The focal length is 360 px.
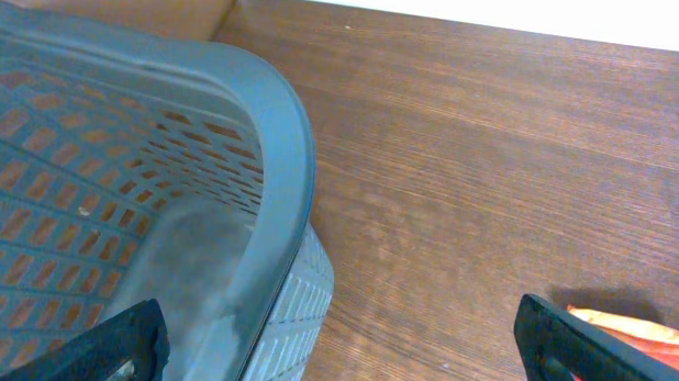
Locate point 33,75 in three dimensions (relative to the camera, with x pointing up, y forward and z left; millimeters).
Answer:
(77, 238, 204)

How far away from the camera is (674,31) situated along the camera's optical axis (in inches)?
15.23

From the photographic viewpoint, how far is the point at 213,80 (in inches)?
6.16

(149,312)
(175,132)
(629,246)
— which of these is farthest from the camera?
(629,246)

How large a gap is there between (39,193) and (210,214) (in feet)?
0.545

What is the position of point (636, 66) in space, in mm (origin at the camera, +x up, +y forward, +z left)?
(143, 401, -341)

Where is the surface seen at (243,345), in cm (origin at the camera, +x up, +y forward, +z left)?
(-5.0, 11.4, 3.1)

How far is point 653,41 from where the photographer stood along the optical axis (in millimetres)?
404

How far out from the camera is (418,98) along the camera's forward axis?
44.9 centimetres

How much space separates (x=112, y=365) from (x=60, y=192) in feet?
1.004

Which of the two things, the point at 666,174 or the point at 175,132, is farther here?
the point at 666,174

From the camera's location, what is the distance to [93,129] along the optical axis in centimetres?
30.0

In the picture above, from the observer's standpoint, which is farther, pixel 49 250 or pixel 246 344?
pixel 49 250

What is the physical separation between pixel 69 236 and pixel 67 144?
9.2 centimetres

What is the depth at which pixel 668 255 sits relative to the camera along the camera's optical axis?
0.330 m

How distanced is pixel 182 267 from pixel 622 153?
0.500m

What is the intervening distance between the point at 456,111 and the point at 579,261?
20.9 cm

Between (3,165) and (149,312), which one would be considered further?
(3,165)

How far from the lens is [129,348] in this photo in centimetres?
8.3

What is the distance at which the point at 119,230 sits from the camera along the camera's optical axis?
0.384 metres

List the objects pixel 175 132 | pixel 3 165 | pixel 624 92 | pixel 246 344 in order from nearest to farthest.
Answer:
pixel 246 344, pixel 175 132, pixel 3 165, pixel 624 92

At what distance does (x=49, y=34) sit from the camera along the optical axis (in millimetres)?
193

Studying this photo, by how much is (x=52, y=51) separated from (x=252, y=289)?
0.187m
